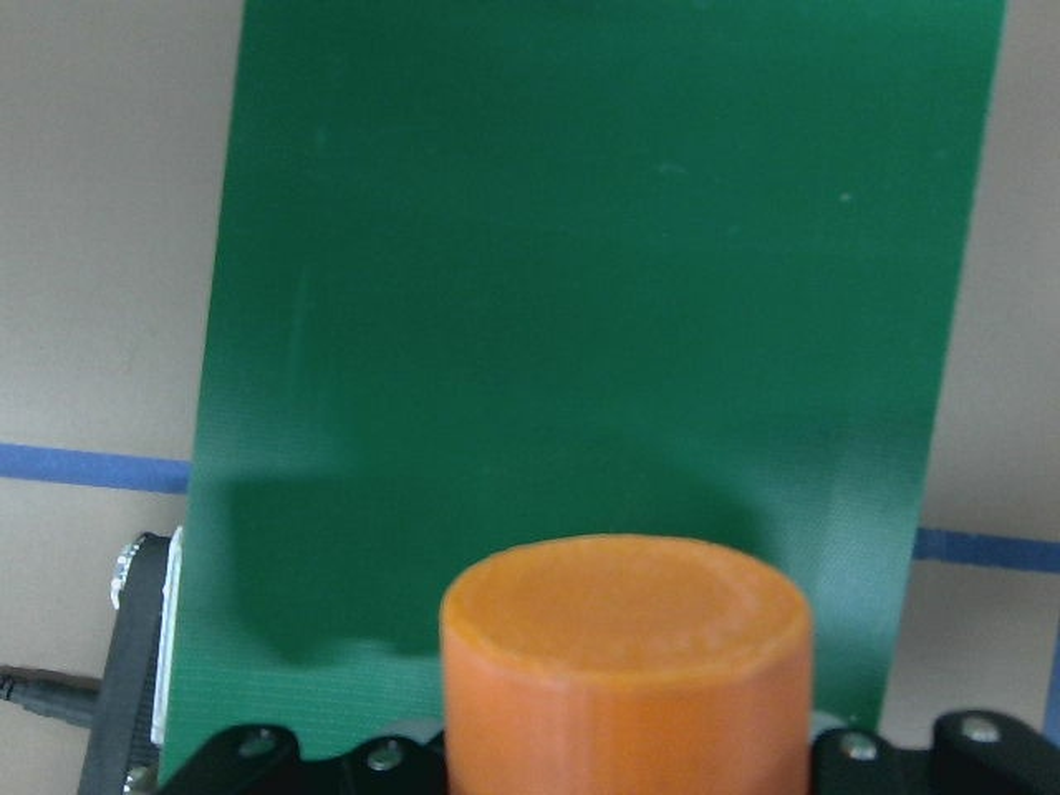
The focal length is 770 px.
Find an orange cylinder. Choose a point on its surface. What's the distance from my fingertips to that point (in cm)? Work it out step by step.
Where the fingertips would meet: pixel (594, 676), depth ≈ 16.0 cm
Orange cylinder: pixel (616, 663), depth ≈ 10.7 cm
Ahead = object depth − fingertip depth = 10.7 − 16.0 = -5.3 cm
Right of the fingertips ≈ -0.1 cm
Down from the fingertips ≈ -2.1 cm
Distance = √(ahead² + right² + down²) = √((-5.3)² + (-0.1)² + (-2.1)²) = 5.7 cm
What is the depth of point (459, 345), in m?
0.157
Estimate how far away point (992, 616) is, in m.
0.238
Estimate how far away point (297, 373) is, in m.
0.156
